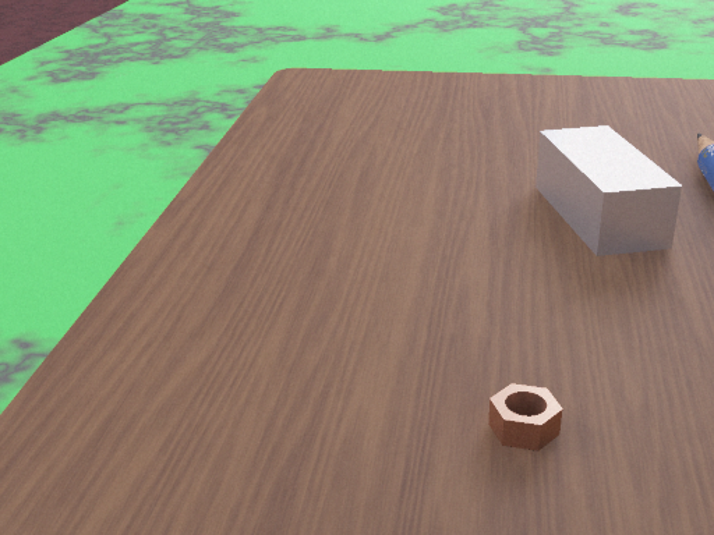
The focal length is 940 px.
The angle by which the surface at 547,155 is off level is 90 deg.
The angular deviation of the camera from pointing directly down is 62 deg.
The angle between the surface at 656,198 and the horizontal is 90 deg.
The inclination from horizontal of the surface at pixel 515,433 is 90 deg.
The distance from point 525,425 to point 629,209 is 5 inches.
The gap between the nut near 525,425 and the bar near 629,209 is 4 inches.
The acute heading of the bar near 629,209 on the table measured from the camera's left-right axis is 80 deg.
